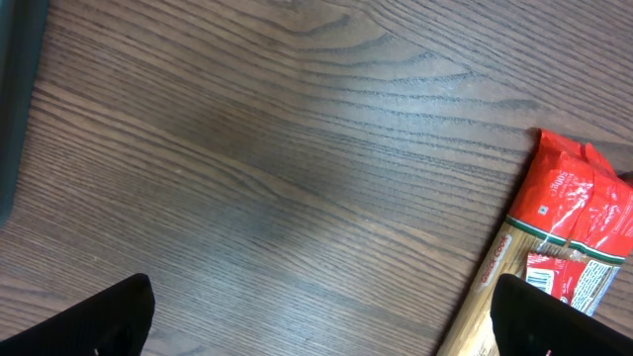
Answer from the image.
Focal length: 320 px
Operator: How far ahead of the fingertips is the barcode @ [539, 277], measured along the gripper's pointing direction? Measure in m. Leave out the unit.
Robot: 0.092
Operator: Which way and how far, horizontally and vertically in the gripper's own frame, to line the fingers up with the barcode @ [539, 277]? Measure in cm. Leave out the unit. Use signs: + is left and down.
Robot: (-14.9, 8.0)
